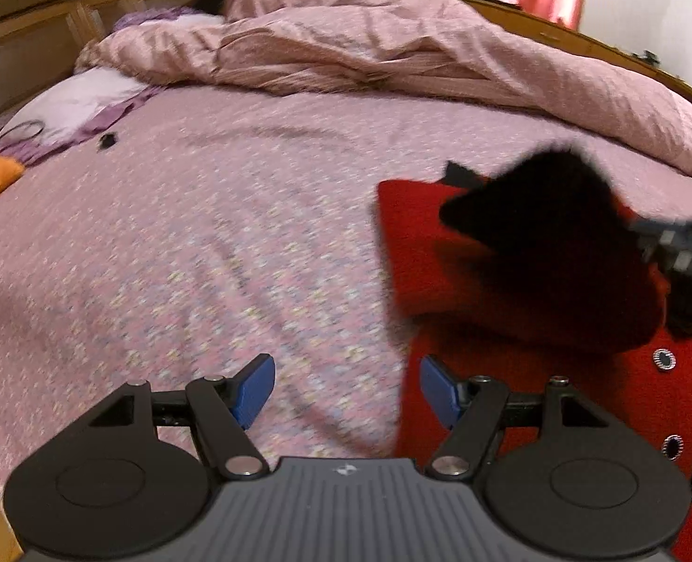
Measured from the camera, the farther of pixel (x=285, y=2) and the floral bedsheet at (x=208, y=248) is pixel (x=285, y=2).
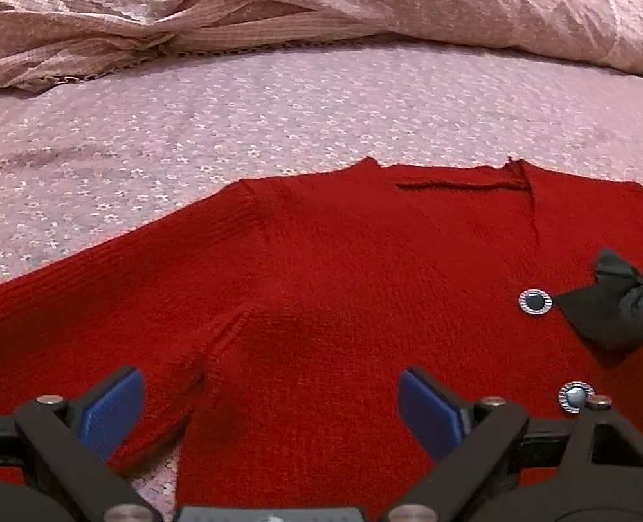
Measured from the camera, the farther of the black bow at (x=620, y=303) and the pink bedspread at (x=80, y=168) is the pink bedspread.
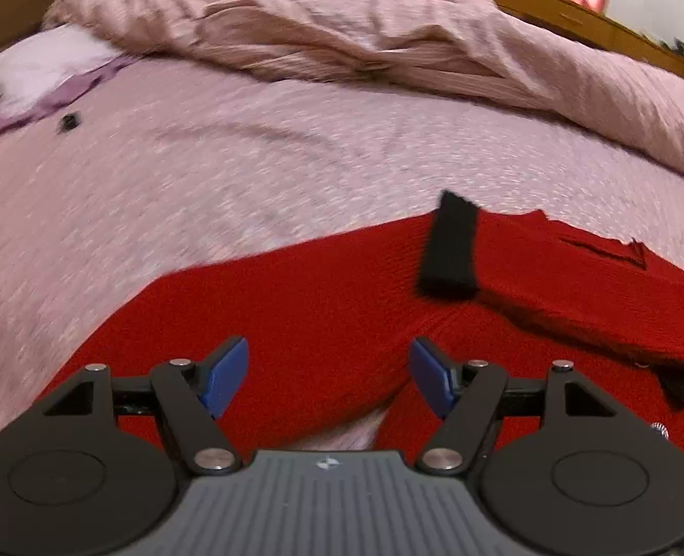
Measured from the camera, the farther of the lilac pillow at (x=46, y=64) and the black cuff at (x=449, y=250) is the lilac pillow.
